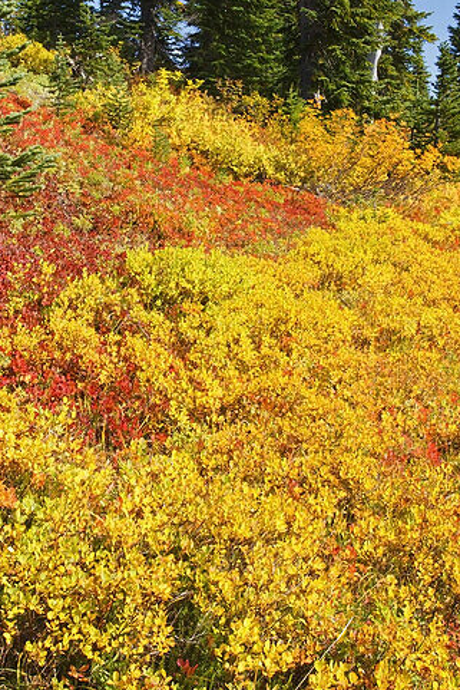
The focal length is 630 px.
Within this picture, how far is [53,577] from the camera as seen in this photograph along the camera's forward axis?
359 centimetres

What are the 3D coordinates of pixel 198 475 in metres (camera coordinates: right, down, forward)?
(-0.25, 0.92, 4.85)

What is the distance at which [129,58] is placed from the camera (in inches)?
828

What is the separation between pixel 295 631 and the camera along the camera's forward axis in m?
3.84

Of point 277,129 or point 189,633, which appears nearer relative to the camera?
point 189,633

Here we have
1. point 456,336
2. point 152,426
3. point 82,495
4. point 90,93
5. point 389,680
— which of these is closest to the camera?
point 389,680

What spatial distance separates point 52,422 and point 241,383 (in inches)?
73.4

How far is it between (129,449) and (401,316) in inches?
200

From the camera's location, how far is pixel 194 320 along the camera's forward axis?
7.22 m

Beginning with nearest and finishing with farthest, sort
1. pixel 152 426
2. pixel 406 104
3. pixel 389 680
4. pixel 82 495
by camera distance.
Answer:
pixel 389 680
pixel 82 495
pixel 152 426
pixel 406 104

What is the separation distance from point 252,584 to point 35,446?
5.83 feet

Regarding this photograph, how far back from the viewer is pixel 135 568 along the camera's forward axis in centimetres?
364

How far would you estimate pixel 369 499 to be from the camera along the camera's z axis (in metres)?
5.25

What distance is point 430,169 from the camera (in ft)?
56.9

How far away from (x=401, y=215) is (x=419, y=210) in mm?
1468

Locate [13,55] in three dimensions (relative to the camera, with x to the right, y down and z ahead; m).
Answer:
(-2.26, -3.03, 6.12)

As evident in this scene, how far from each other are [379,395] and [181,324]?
2259 millimetres

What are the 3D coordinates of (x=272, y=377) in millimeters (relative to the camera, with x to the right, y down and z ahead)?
(409, 276, 6391)

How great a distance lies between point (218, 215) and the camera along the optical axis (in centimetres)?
1092

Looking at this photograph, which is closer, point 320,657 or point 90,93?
point 320,657

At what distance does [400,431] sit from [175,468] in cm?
251

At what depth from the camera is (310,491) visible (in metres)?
5.06

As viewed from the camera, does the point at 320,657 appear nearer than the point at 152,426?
Yes
